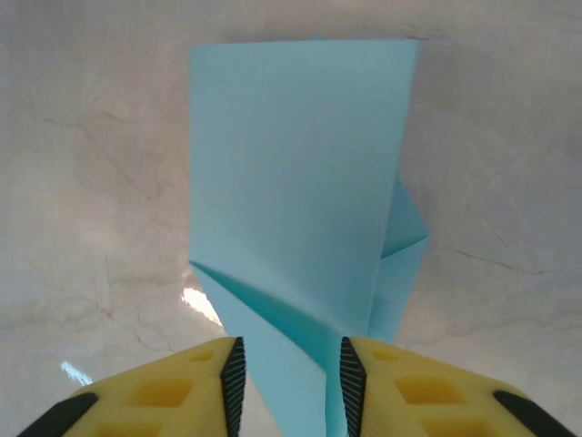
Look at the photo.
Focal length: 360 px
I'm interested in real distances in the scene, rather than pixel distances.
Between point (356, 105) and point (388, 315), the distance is 8 centimeters.
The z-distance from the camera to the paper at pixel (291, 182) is 15 centimeters.
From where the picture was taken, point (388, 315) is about 15 centimeters away.
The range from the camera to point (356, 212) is 14 centimeters.
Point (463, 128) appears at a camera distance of 14 centimeters.
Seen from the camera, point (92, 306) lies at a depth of 19 centimeters.
